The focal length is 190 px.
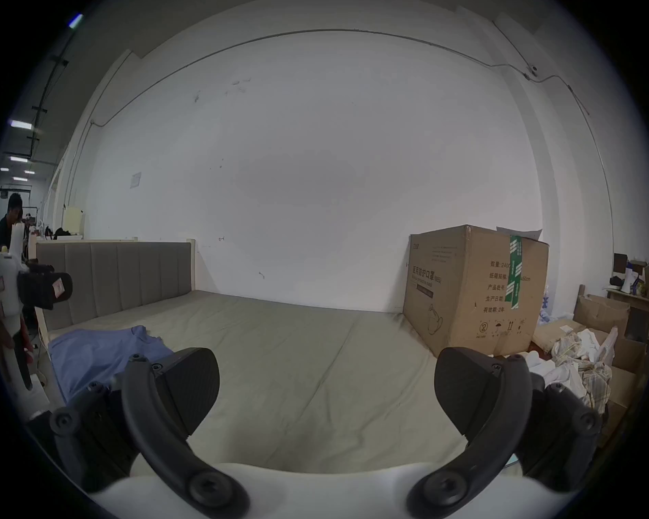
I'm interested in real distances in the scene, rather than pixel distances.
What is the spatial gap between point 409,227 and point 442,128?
2.774ft

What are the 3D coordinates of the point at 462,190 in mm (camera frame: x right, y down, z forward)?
(954, -478, 1065)

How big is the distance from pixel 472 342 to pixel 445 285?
245 mm

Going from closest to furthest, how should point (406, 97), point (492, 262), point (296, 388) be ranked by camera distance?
point (296, 388)
point (492, 262)
point (406, 97)

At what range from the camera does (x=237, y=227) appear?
1235 mm

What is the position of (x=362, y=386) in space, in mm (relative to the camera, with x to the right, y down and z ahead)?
(105, 354, 462)

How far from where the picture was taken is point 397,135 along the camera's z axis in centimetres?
109.0

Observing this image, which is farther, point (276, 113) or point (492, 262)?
point (276, 113)

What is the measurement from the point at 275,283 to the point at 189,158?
130.0 centimetres

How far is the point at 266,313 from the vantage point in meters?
0.978

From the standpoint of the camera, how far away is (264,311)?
1.009 m

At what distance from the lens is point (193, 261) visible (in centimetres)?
125.1

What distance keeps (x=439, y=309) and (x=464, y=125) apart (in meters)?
1.441

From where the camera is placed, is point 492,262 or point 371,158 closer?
point 492,262

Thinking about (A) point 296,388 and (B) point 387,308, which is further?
(B) point 387,308

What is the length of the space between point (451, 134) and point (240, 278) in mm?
1867

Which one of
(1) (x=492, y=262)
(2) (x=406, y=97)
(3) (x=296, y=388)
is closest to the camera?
(3) (x=296, y=388)

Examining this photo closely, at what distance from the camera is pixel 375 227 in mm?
1152

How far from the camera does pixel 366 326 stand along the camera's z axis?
2.979 ft

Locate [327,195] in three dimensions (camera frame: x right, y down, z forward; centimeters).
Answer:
(2.0, -39.7, 116.7)

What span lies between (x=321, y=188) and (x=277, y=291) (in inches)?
28.27

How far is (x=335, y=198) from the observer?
116.3 centimetres

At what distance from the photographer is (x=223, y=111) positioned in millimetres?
1197
